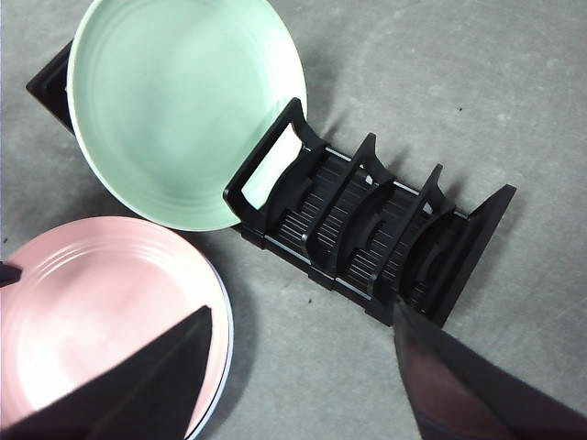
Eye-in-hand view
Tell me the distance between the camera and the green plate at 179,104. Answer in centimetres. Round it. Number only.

33

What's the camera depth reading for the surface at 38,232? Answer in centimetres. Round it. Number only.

40

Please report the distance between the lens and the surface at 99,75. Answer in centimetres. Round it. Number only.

28

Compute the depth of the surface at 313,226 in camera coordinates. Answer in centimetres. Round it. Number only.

30

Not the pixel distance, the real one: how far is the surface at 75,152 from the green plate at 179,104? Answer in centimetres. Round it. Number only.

17

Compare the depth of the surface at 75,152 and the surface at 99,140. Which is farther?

surface at 75,152

